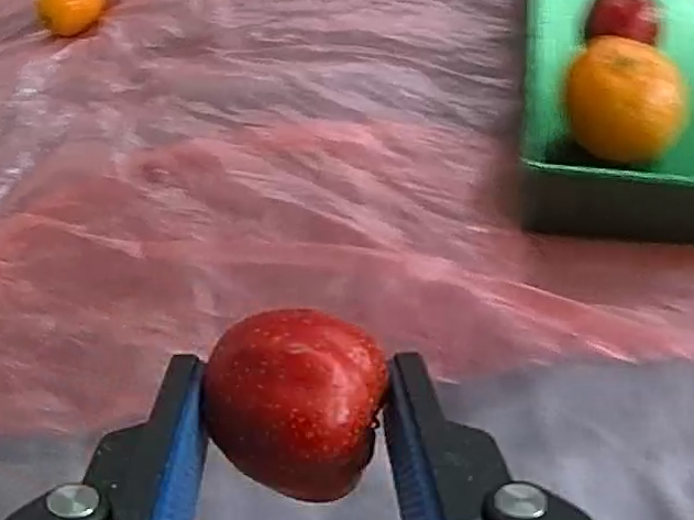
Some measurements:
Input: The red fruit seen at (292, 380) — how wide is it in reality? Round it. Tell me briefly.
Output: Looks like 3 cm.
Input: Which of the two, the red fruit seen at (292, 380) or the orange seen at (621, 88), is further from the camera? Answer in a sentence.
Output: The orange is farther.
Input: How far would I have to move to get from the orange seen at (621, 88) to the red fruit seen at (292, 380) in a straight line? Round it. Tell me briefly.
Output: Roughly 16 cm in a straight line.
